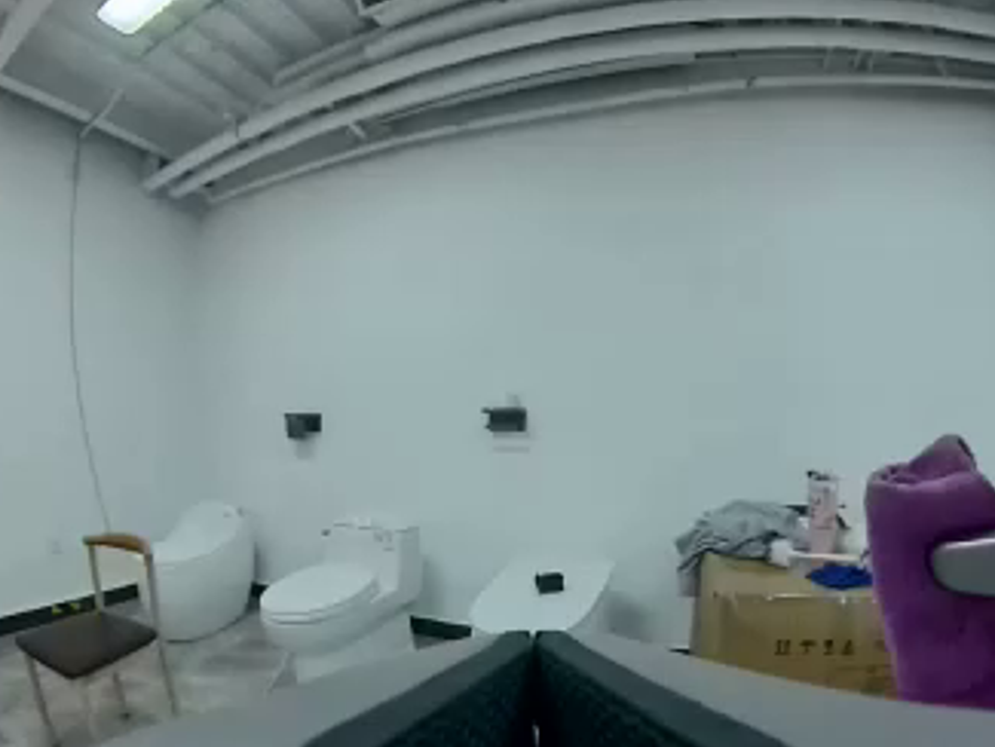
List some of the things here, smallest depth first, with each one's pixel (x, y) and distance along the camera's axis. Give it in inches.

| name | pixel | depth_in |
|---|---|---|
| brown cardboard box | [748, 613] | 38.0 |
| gray cloth | [748, 531] | 52.9 |
| white toilet | [509, 604] | 55.4 |
| white toilet | [350, 607] | 59.4 |
| white toilet | [203, 564] | 74.6 |

